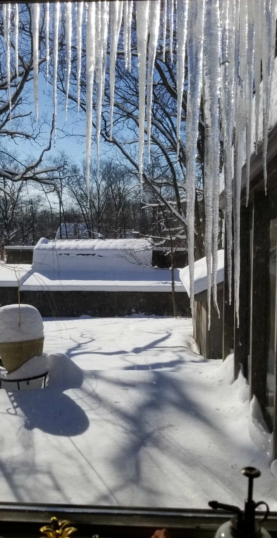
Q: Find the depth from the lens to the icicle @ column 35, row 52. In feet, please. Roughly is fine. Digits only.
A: 7
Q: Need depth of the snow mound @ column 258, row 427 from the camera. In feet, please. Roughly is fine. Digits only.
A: 9
